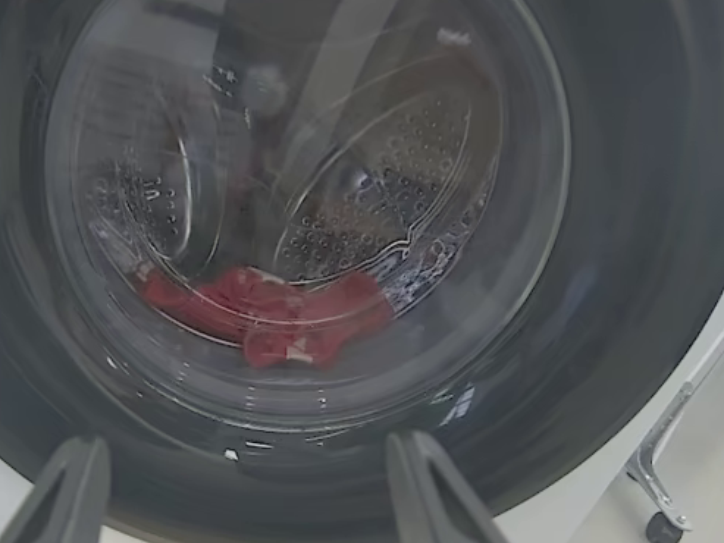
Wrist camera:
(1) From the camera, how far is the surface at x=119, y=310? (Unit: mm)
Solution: Close to 429 millimeters.
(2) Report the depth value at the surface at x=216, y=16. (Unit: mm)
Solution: About 387 millimeters.
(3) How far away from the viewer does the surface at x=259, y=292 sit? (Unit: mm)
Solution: Looks like 481 millimeters.
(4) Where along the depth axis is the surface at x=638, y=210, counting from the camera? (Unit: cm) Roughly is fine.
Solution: The depth is 41 centimeters.
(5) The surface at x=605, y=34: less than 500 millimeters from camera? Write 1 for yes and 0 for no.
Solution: 1
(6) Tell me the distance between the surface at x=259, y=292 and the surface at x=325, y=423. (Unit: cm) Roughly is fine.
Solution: Best guess: 10 centimeters.
